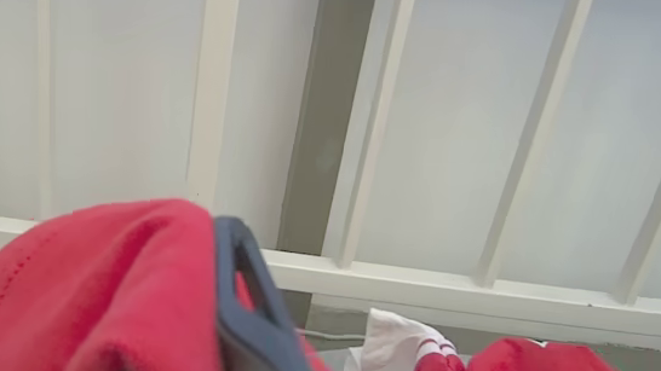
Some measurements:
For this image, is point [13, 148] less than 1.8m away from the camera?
Yes
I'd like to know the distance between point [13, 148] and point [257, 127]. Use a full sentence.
A straight line from point [13, 148] to point [257, 127] would be 426mm long.
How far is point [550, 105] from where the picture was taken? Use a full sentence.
Point [550, 105] has a depth from the camera of 777mm.
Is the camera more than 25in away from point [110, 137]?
Yes
